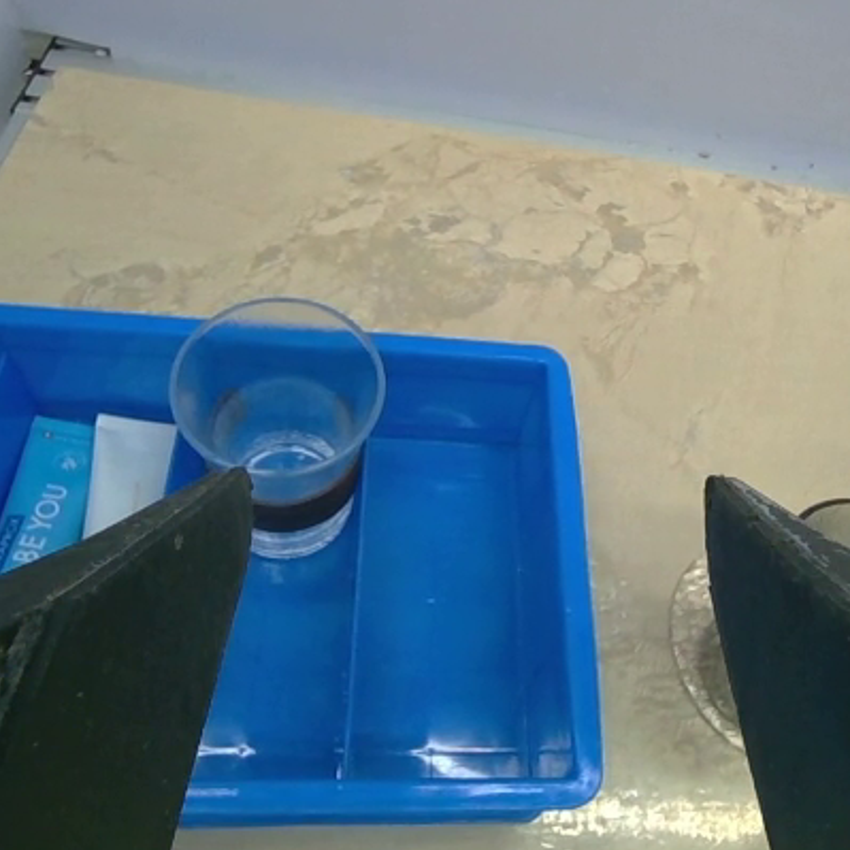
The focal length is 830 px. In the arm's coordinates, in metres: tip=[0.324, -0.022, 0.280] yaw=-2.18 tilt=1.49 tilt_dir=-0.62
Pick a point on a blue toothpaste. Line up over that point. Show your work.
Blue toothpaste: at (45, 503)
Going straight down, the gripper lands at: (396, 780)
Error right in the picture ≈ -0.168 m
Error up in the picture ≈ 0.102 m
Picture right, in the arm's axes = (cos(yaw), sin(yaw)) = (cos(-2.18), sin(-2.18)) = (-0.572, -0.820)
Picture up, in the arm's axes = (-sin(yaw), cos(yaw)) = (0.820, -0.572)
Move = error right * picture right + error up * picture up = -0.168 * (-0.572, -0.820) + 0.102 * (0.820, -0.572) = (0.180, 0.079) m
Goal = tip + move = (0.324, -0.022) + (0.180, 0.079) = (0.504, 0.057) m
Length of the move = sqrt(0.180^2 + 0.079^2) = 0.197 m
Already lined up (within 0.02 m)? 0.197 >= 0.02, so no
